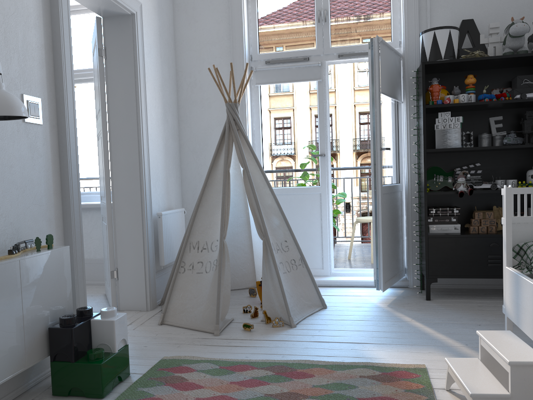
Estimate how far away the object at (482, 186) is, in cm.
327.9
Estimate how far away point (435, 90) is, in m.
3.250
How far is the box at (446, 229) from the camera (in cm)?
341.6
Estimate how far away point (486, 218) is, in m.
3.336
